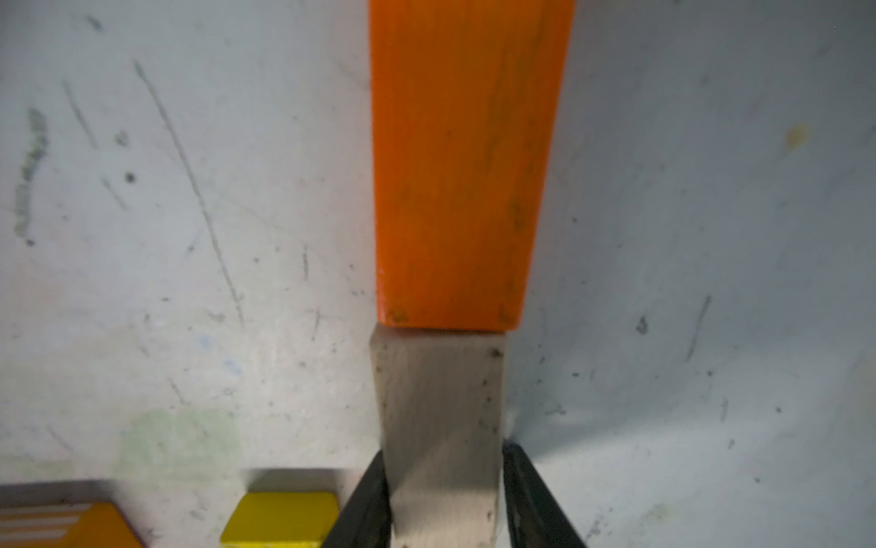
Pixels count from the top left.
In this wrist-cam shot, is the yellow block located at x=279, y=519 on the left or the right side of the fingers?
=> left
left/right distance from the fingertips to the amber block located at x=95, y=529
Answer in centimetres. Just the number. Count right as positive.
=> -10.9
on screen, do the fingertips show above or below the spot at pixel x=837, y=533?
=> above
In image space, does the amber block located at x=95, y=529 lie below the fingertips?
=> yes
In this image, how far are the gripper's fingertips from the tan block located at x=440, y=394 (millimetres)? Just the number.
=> 43
